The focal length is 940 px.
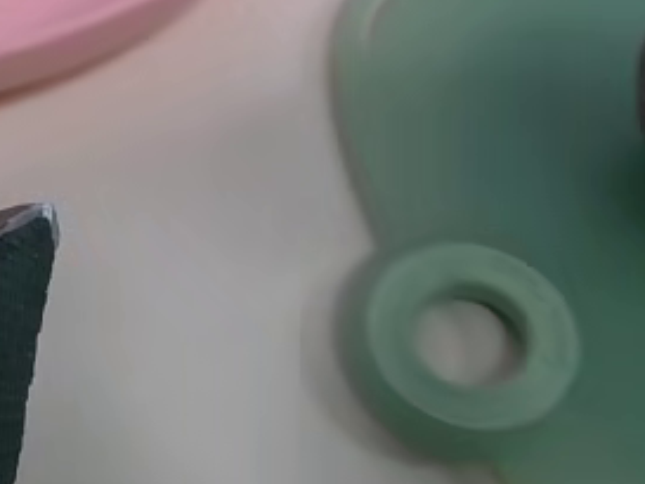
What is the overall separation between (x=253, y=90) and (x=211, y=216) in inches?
1.36

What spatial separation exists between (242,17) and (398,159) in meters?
0.054

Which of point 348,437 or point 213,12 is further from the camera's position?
point 213,12

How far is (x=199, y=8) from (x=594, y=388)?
118mm

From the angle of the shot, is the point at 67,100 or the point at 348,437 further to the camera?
the point at 67,100

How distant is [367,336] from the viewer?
0.157 m

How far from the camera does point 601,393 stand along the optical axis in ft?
0.506

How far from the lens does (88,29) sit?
17.6cm

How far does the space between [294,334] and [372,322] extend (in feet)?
0.043

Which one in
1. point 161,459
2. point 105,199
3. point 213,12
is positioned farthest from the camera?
point 213,12

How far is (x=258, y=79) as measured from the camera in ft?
0.643

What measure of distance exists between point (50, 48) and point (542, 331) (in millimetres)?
104

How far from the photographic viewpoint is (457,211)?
6.90 inches

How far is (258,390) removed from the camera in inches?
6.00

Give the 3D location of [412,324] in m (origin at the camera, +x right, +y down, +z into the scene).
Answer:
(0.015, 0.014, 0.159)

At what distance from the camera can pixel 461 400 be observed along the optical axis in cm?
15.0

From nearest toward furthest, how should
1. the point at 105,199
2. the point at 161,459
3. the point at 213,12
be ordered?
the point at 161,459
the point at 105,199
the point at 213,12

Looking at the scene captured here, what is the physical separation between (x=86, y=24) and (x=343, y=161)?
0.185 ft

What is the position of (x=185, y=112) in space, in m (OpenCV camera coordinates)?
(-0.028, -0.027, 0.188)

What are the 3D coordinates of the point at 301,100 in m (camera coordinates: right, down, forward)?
(-0.005, -0.030, 0.193)

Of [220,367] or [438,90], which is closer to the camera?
[220,367]

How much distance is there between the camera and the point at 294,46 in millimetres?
203

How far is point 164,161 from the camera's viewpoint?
180 mm
